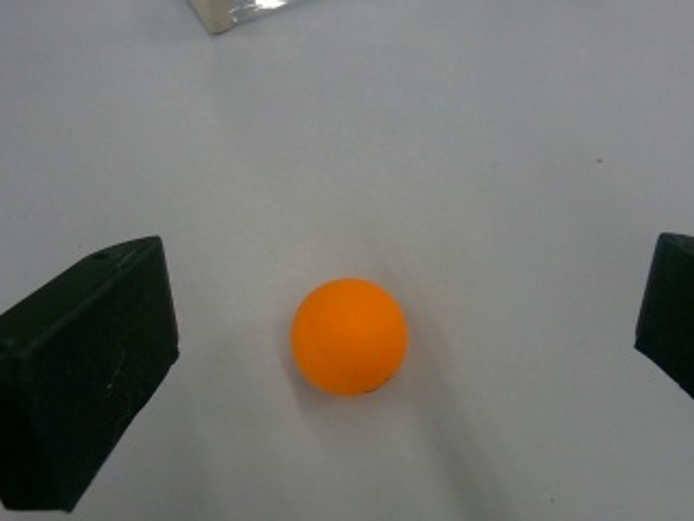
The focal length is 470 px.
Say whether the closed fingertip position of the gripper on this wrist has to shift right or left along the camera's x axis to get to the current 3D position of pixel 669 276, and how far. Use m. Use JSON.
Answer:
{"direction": "right", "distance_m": 0.041}

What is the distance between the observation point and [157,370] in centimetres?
8.3

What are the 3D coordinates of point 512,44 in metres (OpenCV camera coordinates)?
(0.088, -0.114, 0.243)

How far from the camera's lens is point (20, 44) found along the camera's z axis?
9.71 inches

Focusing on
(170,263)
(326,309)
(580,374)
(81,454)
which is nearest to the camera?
(81,454)

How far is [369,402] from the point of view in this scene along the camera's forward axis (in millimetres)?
175

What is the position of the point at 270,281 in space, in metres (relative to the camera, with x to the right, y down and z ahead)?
(-0.031, 0.008, 0.194)

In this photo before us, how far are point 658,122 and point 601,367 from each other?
130 millimetres

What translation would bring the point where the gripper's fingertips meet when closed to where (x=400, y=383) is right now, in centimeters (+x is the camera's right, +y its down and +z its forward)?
(0.5, 4.0, 6.6)

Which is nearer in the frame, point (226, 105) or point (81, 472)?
point (81, 472)

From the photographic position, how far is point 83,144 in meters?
0.222

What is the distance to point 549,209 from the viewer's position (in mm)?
205

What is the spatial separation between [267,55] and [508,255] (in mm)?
156

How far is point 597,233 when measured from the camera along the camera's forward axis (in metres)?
0.200

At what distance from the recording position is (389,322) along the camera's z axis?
15.5cm

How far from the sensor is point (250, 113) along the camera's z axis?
8.96 inches

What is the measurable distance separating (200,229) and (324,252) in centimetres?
5.4

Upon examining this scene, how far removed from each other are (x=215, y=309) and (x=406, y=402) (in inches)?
3.26

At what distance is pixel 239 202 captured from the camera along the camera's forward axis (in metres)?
0.209

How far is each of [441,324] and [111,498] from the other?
0.132 metres

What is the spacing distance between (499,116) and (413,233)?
7.8cm

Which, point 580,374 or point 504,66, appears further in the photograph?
point 504,66

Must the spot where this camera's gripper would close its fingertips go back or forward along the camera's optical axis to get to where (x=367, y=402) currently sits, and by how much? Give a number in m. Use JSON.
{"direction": "forward", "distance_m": 0.063}

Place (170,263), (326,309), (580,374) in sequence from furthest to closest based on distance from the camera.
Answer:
(170,263) → (580,374) → (326,309)

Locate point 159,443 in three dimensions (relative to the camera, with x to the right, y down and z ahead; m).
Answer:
(-0.067, 0.065, 0.171)

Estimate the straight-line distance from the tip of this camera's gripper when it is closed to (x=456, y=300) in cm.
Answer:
8.4

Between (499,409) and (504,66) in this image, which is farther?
(504,66)
